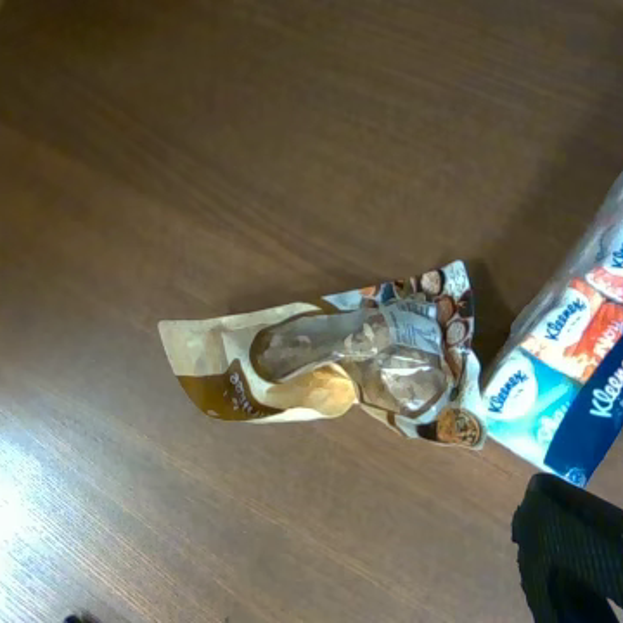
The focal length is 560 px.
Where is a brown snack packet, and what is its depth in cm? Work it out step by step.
Location: (366, 346)
Edge pixels: (201, 408), (473, 353)
Span in the image = √((473 − 201)² + (408 − 353)²) = 278 px
True span ≈ 18.0 cm
Distance = focal length × true span ÷ span in the image = 560 × 18.0 ÷ 278 = 36.3 cm
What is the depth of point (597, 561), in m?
0.073
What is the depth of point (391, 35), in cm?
44.6
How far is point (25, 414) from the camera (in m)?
0.472
